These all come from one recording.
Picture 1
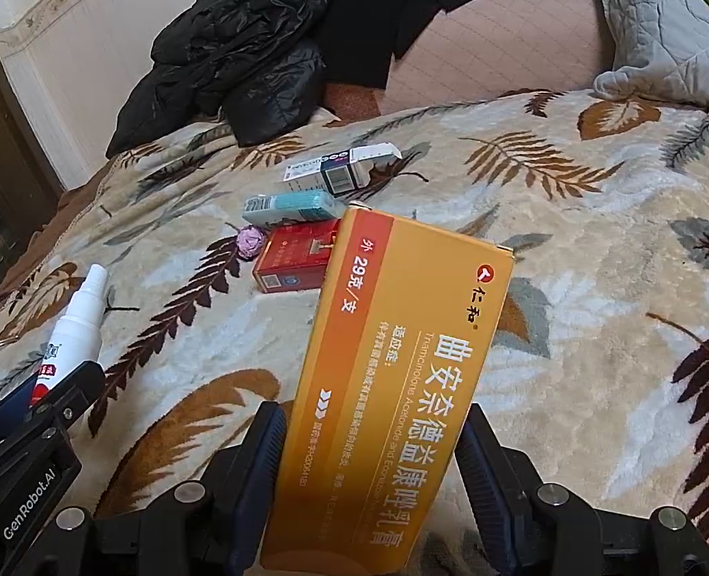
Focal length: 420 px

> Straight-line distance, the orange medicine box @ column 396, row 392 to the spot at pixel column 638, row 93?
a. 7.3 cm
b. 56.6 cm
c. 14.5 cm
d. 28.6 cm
b
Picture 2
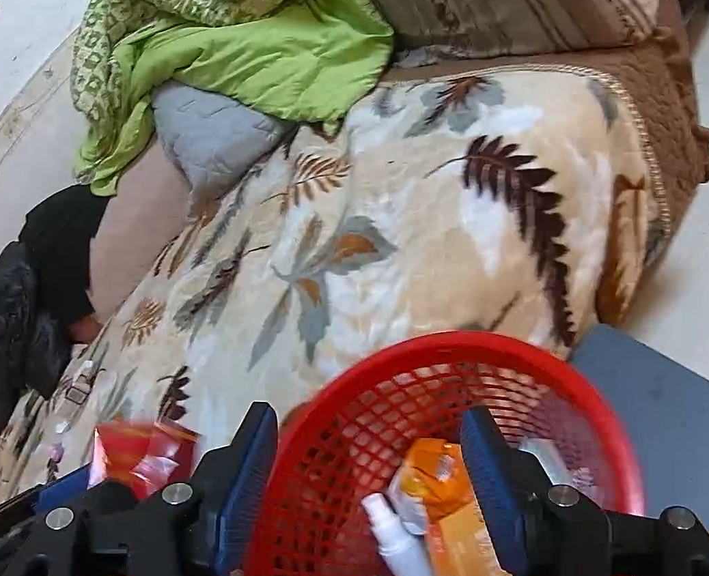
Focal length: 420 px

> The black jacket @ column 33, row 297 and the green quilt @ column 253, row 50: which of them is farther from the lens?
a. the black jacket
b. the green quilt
a
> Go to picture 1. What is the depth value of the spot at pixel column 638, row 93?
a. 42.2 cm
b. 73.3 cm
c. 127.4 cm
a
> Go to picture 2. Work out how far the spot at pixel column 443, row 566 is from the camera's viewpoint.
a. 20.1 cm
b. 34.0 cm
a
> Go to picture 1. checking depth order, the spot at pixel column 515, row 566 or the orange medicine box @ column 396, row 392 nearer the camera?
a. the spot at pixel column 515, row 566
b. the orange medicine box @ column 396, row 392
a
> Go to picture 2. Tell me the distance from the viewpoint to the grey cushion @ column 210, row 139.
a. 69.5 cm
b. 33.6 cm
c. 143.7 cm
a
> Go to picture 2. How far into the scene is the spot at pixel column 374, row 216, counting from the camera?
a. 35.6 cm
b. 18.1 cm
a
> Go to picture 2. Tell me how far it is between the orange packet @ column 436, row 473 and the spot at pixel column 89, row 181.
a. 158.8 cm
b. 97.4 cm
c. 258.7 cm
b
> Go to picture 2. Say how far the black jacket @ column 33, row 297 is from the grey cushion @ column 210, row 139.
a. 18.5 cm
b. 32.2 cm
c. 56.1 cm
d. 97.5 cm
c
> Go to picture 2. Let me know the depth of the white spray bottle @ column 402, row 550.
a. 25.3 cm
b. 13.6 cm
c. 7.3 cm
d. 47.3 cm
a
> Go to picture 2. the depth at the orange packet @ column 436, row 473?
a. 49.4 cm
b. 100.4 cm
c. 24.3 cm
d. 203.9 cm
c
